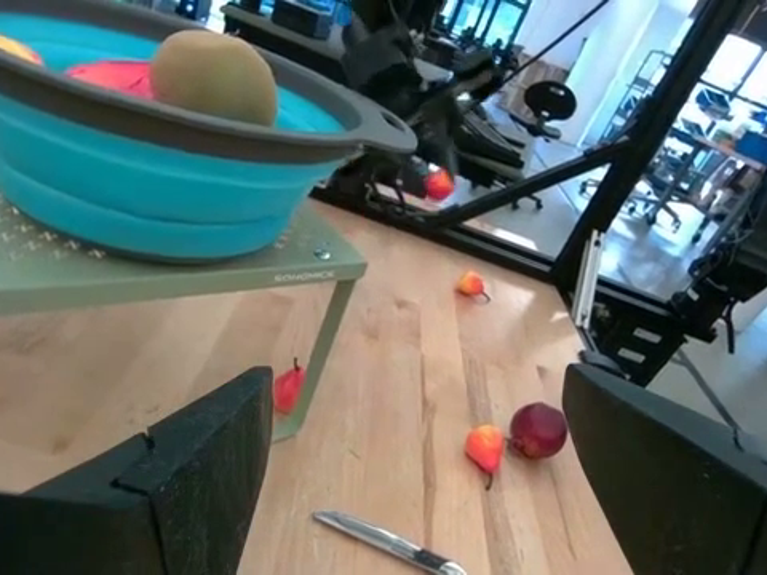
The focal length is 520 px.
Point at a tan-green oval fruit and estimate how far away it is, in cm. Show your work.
Position in the image: (213, 79)
Opposite edges: (153, 60), (277, 88)
Size in pixels = √((277 - 153)² + (88 - 60)²) = 127 px
Real size ≈ 5.4 cm
Distance from the camera = focal length · real size / size in pixels = 520 · 5.4 / 127 = 22.1 cm
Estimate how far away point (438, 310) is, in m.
0.62
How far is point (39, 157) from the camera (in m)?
0.19
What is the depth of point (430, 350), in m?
0.54
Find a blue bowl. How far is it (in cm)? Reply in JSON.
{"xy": [166, 182], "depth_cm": 19.0}
